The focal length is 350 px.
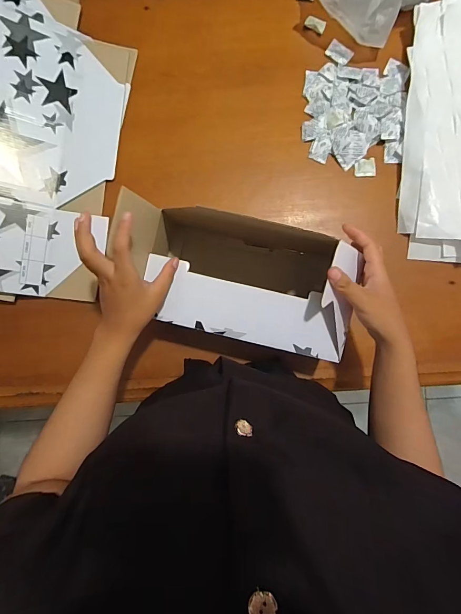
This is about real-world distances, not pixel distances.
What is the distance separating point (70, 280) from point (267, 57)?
1.624ft

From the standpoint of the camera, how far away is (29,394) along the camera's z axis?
0.573 metres

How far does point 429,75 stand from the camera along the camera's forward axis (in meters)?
0.546

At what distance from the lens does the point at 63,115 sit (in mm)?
567

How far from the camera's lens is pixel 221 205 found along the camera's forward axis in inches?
23.55

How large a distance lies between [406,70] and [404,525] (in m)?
0.646

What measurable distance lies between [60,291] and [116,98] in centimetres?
33.1

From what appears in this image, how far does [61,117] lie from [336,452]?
24.49 inches

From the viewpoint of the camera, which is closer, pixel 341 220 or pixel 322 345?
pixel 322 345

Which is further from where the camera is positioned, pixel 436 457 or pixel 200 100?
pixel 200 100

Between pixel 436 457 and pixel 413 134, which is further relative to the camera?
pixel 413 134

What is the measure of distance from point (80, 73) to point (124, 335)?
1.496ft

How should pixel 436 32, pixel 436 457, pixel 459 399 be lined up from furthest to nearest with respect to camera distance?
pixel 459 399, pixel 436 32, pixel 436 457

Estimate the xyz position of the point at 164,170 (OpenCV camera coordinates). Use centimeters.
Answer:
(-11.1, -23.1, 59.5)

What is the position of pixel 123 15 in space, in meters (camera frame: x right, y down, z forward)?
(-0.178, -0.487, 0.589)

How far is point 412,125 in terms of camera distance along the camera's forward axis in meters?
0.546

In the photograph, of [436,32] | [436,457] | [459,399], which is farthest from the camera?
[459,399]

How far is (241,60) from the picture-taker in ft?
1.934

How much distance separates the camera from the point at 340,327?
1.458 ft

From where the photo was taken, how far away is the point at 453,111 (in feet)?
1.794

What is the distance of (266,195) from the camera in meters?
0.588

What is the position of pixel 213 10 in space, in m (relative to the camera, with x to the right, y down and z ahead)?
(-0.029, -0.494, 0.588)

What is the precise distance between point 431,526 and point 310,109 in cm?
57.9
